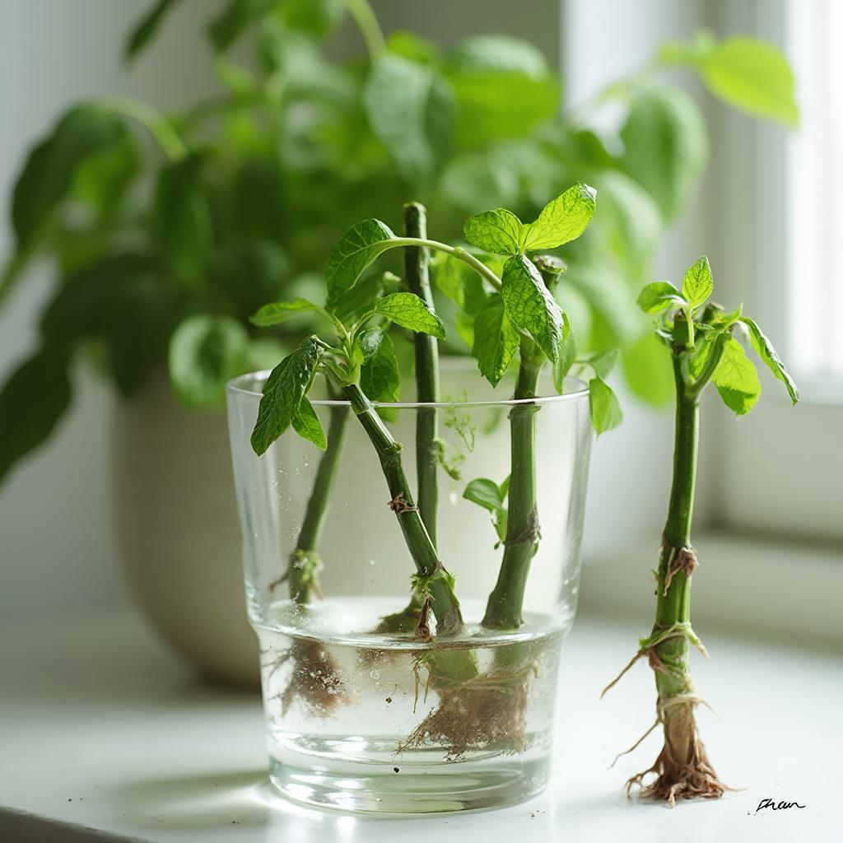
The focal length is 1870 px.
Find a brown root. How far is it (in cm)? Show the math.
Location: (479, 714)
Endpoints: (398, 751), (529, 687)
Size in the image = sqrt((529 - 398)^2 + (751 - 687)^2) = 146 px
Physical size: about 3.4 cm
Distance = focal length * physical size / size in the image = 1870 * 3.4 / 146 = 43.5 cm
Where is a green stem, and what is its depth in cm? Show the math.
Location: (424, 370)
Endpoints: (414, 202), (434, 547)
Size in the image = sqrt((434 - 414)^2 + (547 - 202)^2) = 346 px
Physical size: about 8.3 cm
Distance = focal length * physical size / size in the image = 1870 * 8.3 / 346 = 44.9 cm
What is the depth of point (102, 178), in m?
0.653
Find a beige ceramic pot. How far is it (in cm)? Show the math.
Location: (182, 528)
Endpoints: (149, 379), (220, 680)
Size in the image = sqrt((220 - 149)^2 + (680 - 379)^2) = 309 px
Physical size: about 9.5 cm
Distance = focal length * physical size / size in the image = 1870 * 9.5 / 309 = 57.5 cm
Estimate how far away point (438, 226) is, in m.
0.596
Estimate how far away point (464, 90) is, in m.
0.591
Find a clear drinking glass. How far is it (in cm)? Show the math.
Location: (362, 631)
Endpoints: (393, 809), (444, 367)
Size in the image = sqrt((444 - 393)^2 + (809 - 367)^2) = 445 px
Physical size: about 10.6 cm
Distance = focal length * physical size / size in the image = 1870 * 10.6 / 445 = 44.5 cm
